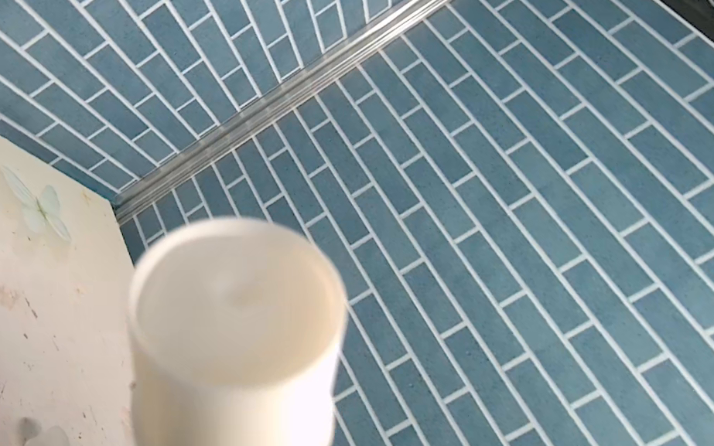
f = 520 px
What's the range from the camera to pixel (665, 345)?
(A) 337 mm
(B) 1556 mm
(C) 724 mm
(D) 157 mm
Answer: (C)
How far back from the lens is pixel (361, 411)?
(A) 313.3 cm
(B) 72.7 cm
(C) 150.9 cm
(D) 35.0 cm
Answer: (B)
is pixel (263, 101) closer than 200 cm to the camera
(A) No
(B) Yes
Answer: (B)
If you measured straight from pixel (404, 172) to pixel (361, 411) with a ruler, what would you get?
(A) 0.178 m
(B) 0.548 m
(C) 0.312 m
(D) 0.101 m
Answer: (C)
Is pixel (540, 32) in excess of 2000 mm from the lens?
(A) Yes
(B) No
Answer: (B)
